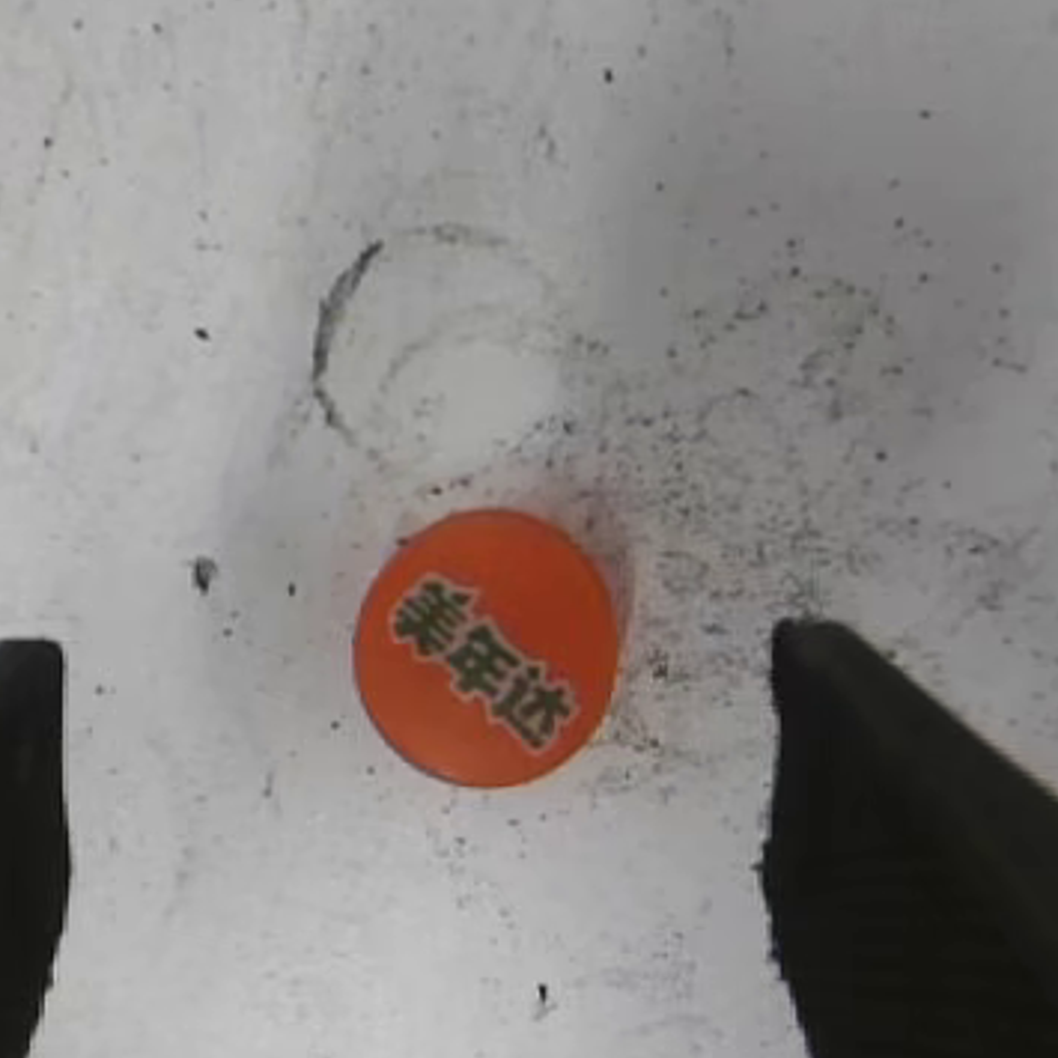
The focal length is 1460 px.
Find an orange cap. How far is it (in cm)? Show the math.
Pixel: (490, 627)
Edges: (393, 745), (583, 555)
Apparent size = √((583 - 393)² + (745 - 555)²) = 269 px
Actual size ≈ 2.9 cm
Distance = focal length · actual size / apparent size = 1460 · 2.9 / 269 = 15.7 cm
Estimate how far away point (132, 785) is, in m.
0.177
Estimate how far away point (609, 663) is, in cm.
15.9
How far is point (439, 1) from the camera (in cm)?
16.6
